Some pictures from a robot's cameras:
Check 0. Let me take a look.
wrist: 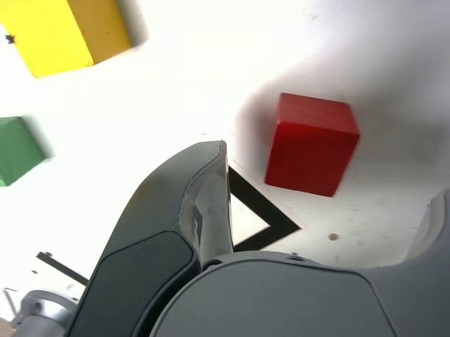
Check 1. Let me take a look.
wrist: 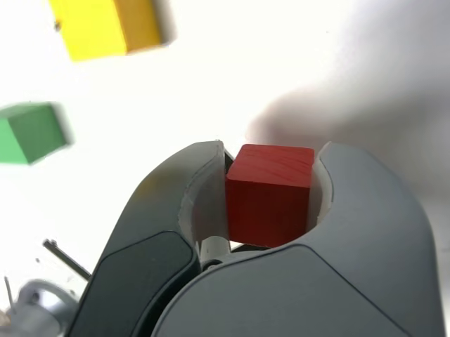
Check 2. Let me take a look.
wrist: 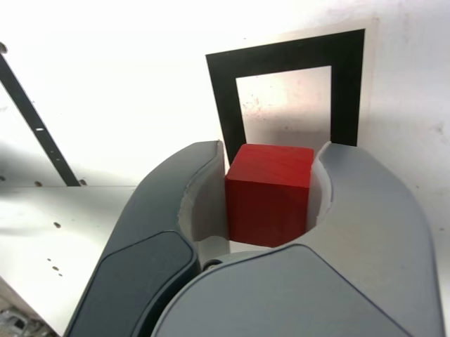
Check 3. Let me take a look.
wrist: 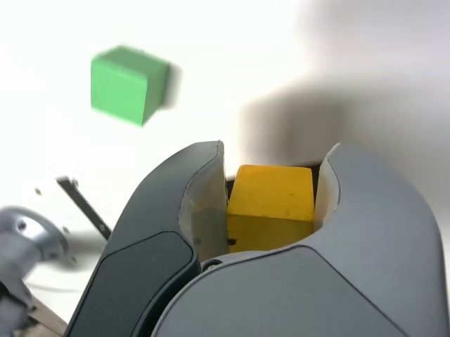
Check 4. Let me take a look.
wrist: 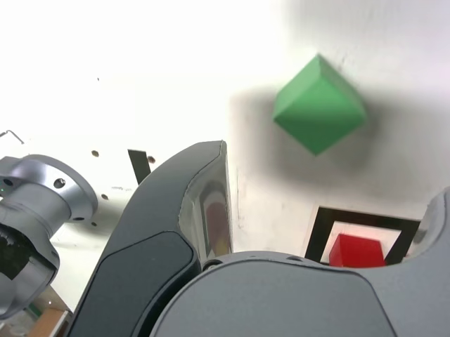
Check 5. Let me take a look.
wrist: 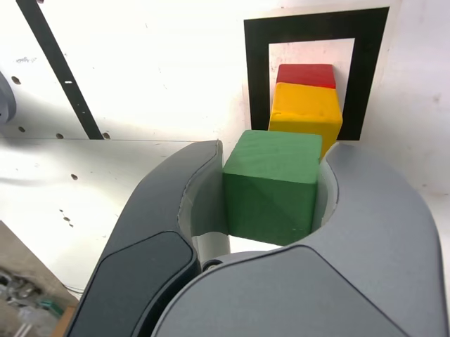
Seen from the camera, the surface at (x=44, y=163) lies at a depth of 36.1 cm.
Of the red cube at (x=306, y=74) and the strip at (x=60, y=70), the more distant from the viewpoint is the strip.
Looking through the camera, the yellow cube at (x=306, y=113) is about 15.8 cm away.
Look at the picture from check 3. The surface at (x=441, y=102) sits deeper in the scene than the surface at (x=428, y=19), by 2.5 cm.
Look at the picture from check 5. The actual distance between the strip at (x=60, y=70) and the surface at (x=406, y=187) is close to 29.9 cm.
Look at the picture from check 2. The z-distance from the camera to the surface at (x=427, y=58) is 15.6 cm.
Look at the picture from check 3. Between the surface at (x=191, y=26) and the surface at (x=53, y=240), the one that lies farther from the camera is the surface at (x=53, y=240).
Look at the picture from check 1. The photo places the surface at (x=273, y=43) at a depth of 16.3 cm.
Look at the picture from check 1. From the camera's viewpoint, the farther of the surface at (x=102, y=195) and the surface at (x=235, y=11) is the surface at (x=102, y=195).
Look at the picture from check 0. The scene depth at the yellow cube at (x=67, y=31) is 12.6 cm.
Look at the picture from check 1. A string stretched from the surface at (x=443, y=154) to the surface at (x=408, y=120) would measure 3.1 cm.
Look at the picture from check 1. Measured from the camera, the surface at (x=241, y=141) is 20.0 cm away.
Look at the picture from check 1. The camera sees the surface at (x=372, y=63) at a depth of 15.4 cm.
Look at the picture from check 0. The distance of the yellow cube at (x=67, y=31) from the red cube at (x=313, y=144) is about 12.8 cm.
